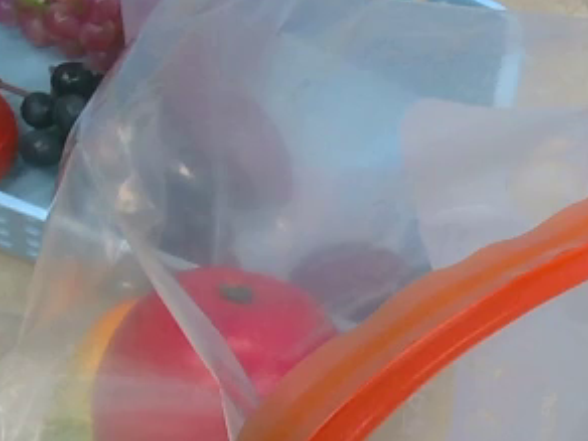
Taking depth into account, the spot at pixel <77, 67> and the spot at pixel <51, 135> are 4.0 cm apart.
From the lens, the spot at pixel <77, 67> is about 39.8 cm away.
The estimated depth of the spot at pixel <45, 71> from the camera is 42.3 cm.
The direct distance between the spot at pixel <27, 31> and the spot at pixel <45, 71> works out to 2.4 cm.
